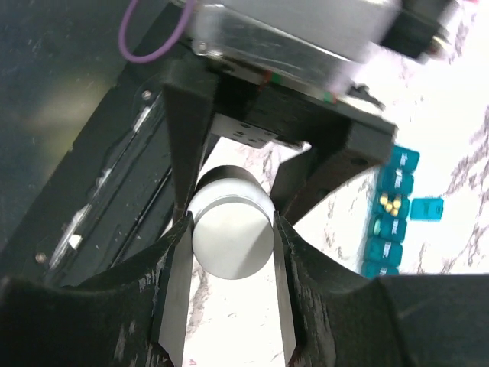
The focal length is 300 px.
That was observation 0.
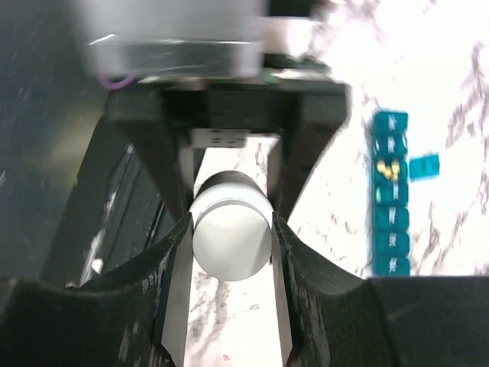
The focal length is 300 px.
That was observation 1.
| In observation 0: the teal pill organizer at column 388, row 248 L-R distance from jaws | Right 17.3 centimeters. |
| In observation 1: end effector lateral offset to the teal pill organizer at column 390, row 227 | Right 17.5 centimeters. |
